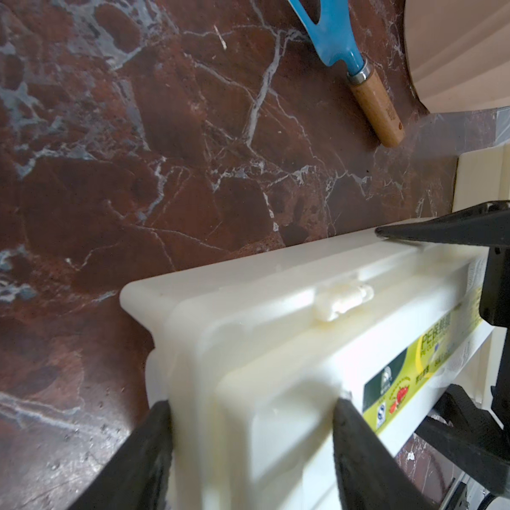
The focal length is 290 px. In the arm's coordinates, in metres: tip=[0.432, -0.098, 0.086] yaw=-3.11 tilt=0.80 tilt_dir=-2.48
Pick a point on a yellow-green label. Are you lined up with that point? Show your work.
Yellow-green label: pixel (402, 378)
Going straight down, the gripper lands at: (252, 415)
Gap right in the image ≈ 0.074 m
Gap up in the image ≈ -0.003 m
Image right, in the arm's axes = (cos(yaw), sin(yaw)) = (cos(-3.11), sin(-3.11)) = (-1.000, -0.032)
Image up, in the arm's axes = (-sin(yaw), cos(yaw)) = (0.032, -1.000)
Move = gap right * image right + gap up * image up = 0.074 * (-1.000, -0.032) + (-0.003) * (0.032, -1.000) = (-0.074, 0.001) m
Target = tip + move = (0.432, -0.098) + (-0.074, 0.001) = (0.358, -0.097) m
Length of the move = sqrt((-0.074)^2 + 0.001^2) = 0.074 m
Lined up (within 0.02 m)? 0.074 >= 0.02, so no
